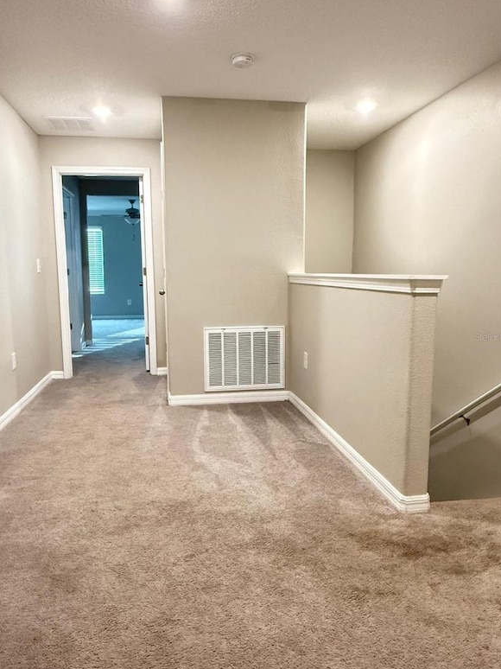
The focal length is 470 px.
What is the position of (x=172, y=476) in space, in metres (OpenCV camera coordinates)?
(-0.40, 0.73, 2.40)

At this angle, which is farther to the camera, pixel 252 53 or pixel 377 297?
pixel 252 53

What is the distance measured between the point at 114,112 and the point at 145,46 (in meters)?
1.21

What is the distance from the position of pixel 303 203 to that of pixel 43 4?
211 centimetres

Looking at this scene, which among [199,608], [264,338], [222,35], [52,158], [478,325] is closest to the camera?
[199,608]

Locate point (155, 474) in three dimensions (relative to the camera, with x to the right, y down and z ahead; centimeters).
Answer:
(-50, 73, 243)

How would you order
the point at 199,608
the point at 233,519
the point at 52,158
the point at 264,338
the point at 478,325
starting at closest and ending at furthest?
1. the point at 199,608
2. the point at 233,519
3. the point at 478,325
4. the point at 264,338
5. the point at 52,158

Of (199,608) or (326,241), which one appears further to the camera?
(326,241)

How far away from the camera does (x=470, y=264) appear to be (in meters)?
3.19

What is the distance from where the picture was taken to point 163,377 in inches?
184

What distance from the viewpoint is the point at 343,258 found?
5.17 metres

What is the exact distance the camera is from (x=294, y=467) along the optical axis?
252 centimetres

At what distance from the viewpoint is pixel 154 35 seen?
2477 millimetres

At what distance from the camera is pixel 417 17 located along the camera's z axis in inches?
92.5

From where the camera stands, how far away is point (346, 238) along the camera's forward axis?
16.9 feet

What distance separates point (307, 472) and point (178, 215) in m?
2.10

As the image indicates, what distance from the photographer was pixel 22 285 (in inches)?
147

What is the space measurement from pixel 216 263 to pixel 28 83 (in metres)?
1.72

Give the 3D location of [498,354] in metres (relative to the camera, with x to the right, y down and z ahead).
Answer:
(1.56, 0.13, 2.97)

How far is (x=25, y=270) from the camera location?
3842 mm

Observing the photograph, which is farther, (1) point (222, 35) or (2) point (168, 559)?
(1) point (222, 35)

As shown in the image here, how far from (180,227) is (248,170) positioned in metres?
0.67

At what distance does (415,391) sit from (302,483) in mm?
753
